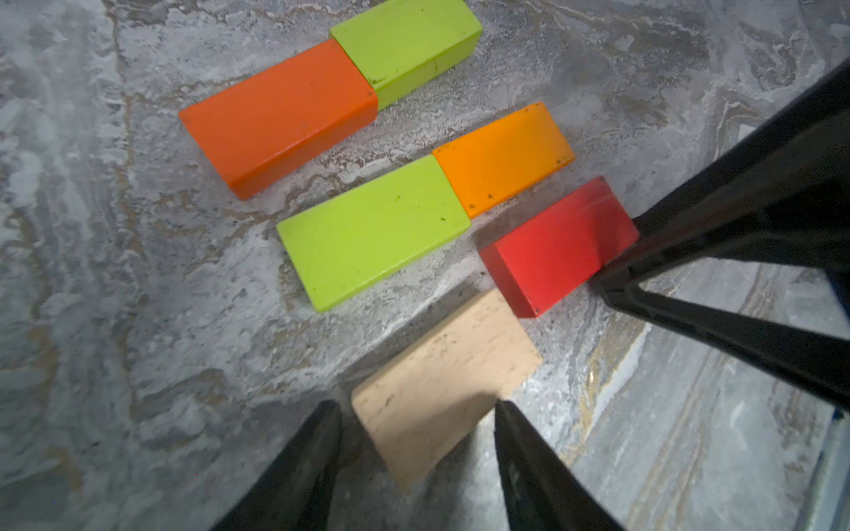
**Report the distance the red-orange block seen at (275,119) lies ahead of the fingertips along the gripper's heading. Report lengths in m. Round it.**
0.04

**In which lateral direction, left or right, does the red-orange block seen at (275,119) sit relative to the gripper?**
left

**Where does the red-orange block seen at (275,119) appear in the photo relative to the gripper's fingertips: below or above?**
above

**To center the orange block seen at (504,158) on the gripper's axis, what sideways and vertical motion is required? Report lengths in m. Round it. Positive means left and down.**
[-0.03, -0.07]

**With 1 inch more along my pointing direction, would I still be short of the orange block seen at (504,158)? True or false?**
true

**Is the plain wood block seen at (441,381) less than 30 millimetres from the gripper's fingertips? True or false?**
true

